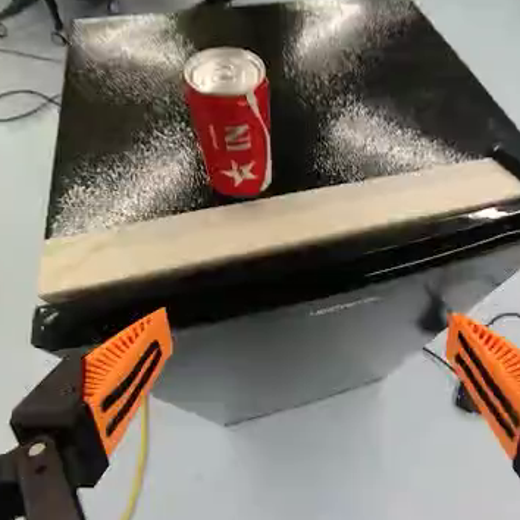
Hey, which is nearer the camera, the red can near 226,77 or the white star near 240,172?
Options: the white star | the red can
the red can
